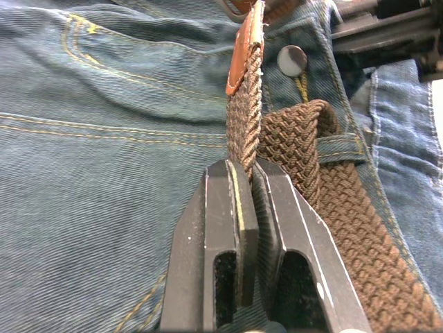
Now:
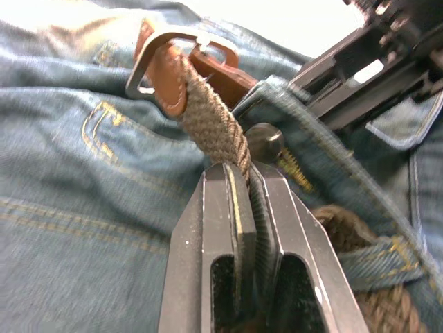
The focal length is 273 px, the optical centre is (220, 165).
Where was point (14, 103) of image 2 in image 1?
out of view
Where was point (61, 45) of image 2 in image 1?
out of view
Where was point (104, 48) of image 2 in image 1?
out of view
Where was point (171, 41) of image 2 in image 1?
out of view
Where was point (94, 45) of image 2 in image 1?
out of view
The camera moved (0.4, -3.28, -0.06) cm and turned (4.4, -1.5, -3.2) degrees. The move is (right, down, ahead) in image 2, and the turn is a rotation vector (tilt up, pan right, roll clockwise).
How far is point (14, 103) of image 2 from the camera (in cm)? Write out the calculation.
Match in image 1: out of view, so can't triangulate
Depth ≈ 15.3 cm
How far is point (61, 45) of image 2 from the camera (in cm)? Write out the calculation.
Match in image 1: out of view, so can't triangulate
Depth ≈ 21.1 cm
